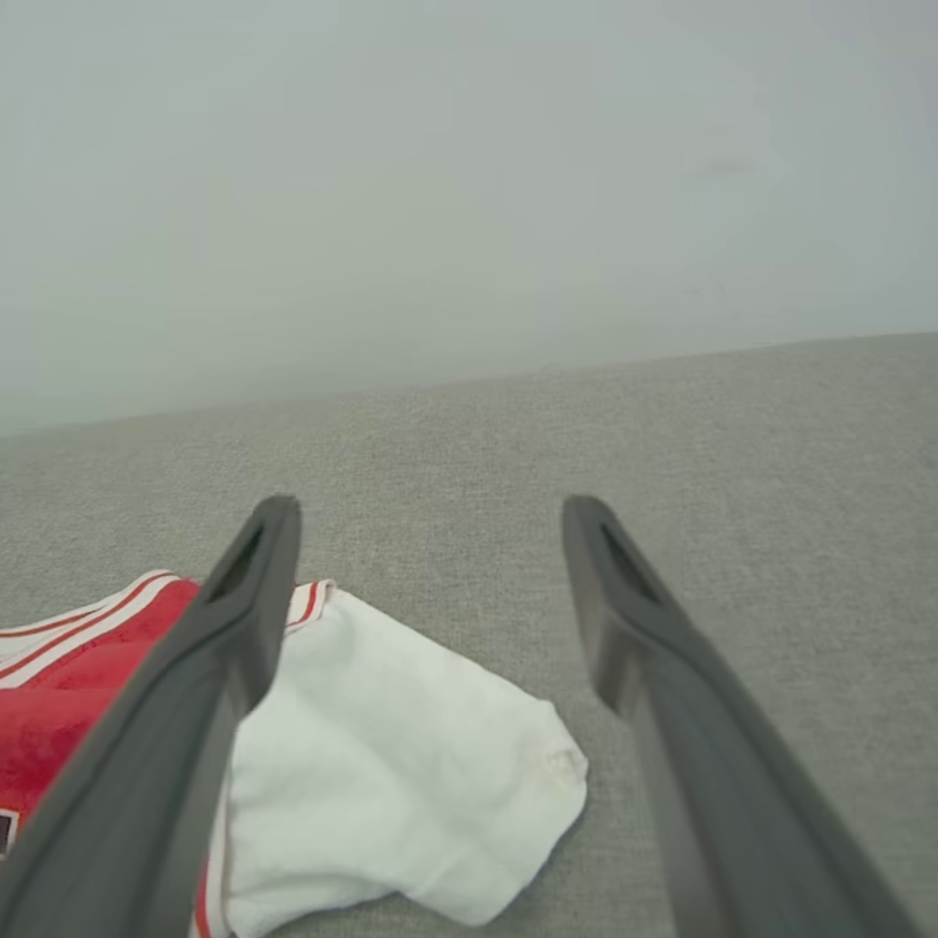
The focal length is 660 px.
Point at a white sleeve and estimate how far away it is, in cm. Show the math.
Pixel: (404, 765)
Opposite edges: (333, 907), (468, 659)
Size in the image = √((468 - 333)² + (907 - 659)²) = 282 px
True size ≈ 8.7 cm
Distance from the camera = focal length · true size / size in the image = 660 · 8.7 / 282 = 20.4 cm
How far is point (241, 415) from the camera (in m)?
0.450
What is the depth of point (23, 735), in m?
0.200
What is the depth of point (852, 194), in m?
0.491
